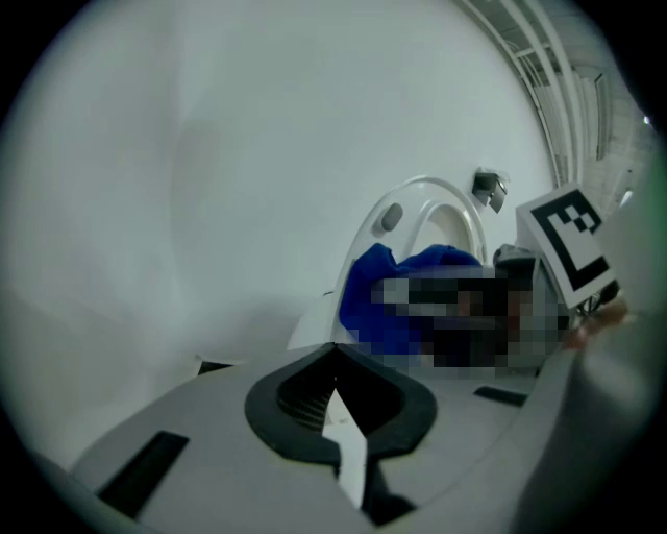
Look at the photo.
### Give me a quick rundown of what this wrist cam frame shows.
A wide fisheye view past a grey gripper body with a black-rimmed opening at the bottom. Beyond it there's a bright blue cloth in front of a white rounded fixture against a plain pale wall, with part of the area pixelated out. A black and white marker tag sits on the right, with white rails above it.

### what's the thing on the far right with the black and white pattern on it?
a square fiducial marker

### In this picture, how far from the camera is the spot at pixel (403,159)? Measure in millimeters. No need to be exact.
410

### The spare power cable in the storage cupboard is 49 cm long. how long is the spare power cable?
49 cm

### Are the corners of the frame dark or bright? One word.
Dark

